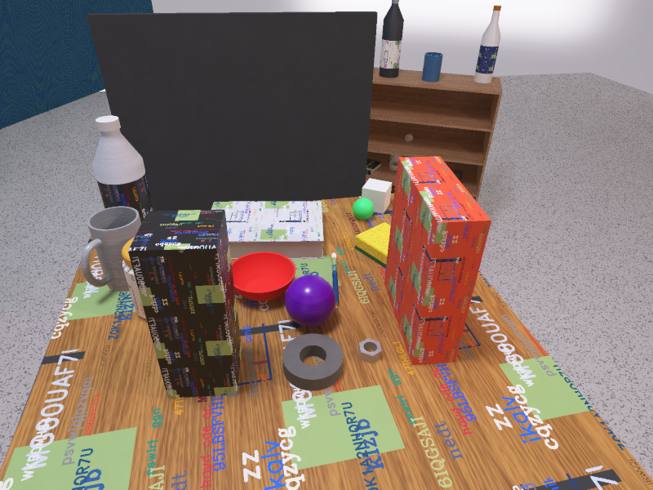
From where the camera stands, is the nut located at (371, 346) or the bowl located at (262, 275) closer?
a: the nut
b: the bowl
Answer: a
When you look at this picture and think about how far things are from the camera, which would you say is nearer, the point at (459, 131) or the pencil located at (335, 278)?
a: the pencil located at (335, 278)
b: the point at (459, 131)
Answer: a
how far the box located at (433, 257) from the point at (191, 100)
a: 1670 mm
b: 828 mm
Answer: b
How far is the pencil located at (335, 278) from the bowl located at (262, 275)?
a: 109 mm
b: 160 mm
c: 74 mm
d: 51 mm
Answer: a
